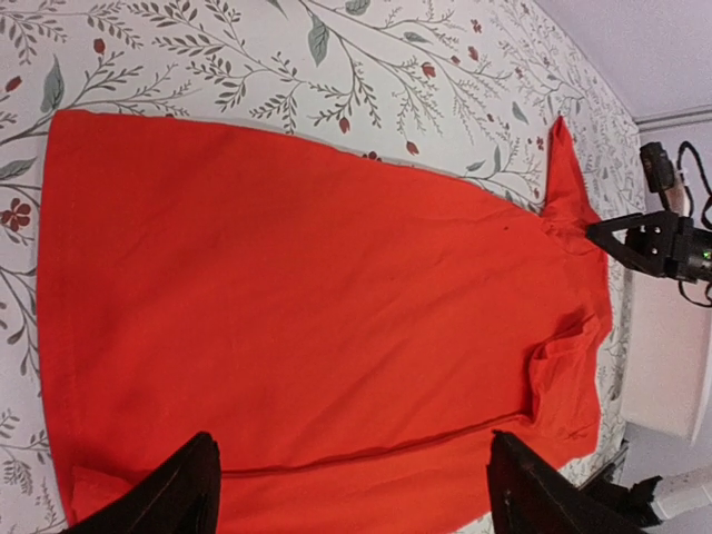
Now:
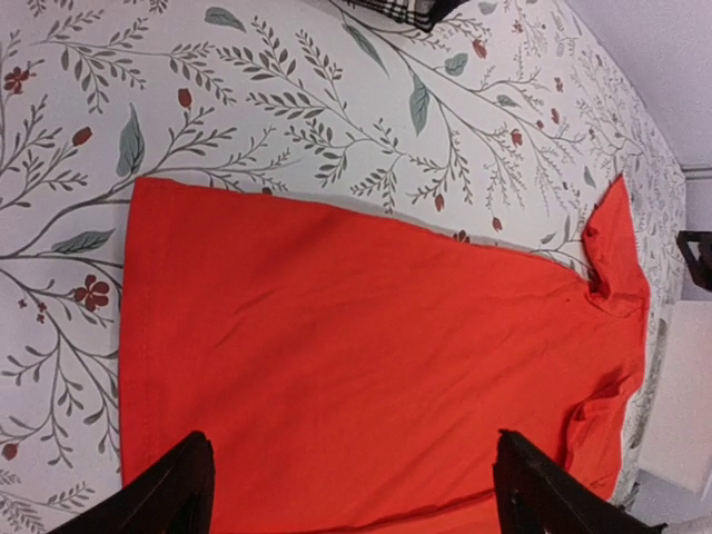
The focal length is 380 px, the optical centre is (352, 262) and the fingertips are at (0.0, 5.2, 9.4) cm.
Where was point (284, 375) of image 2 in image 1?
[192, 287]
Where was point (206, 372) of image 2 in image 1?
[115, 283]
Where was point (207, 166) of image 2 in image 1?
[117, 99]
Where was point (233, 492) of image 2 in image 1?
[151, 417]
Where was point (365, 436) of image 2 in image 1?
[287, 359]
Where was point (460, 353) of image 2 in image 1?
[384, 273]
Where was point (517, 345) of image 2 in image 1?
[453, 270]
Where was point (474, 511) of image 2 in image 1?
[431, 455]
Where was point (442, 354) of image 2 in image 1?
[363, 273]
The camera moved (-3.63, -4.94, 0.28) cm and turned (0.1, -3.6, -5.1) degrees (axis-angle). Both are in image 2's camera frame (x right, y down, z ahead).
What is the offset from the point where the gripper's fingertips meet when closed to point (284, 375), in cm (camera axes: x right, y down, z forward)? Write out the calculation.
Match in image 1: (192, 287)
Lens distortion: small
Corrected for the turn = (192, 287) rotated by (-0.1, 3.6, 5.1) degrees = (218, 274)
Disparity in y = 274 - 375 = -101 px
Pixels from centre = 274 - 262 = 12 px
Depth = (focal length × move down - pixels from centre × move ahead) / disparity = (380 × (-4.94) - 12 × 0.28) / (-101) = (-1877.2 - 3.36) / (-101) = -1880.56 / (-101) = 18.6 cm
Right of the camera ≈ -3.5 cm
Down from the camera ≈ 5.8 cm
From the fingertips = (right, down, depth) - fingertips = (-3.5, 5.8, 18.6) - (0.0, 5.2, 9.4) = (-3.5, 0.6, 9.2) cm
If I closed now, would that point be between the fingertips? no
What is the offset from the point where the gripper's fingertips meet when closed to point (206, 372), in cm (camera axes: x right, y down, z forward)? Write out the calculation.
Match in image 1: (115, 283)
Lens distortion: too large to triangulate
Depth by eye ≈ 16.0 cm
Right of the camera ≈ -6.7 cm
Down from the camera ≈ 5.0 cm
From the fingertips = (right, down, depth) - fingertips = (-6.7, 5.0, 16.0) - (0.0, 5.2, 9.4) = (-6.7, -0.2, 6.6) cm
If I closed now, would that point be between the fingertips? no
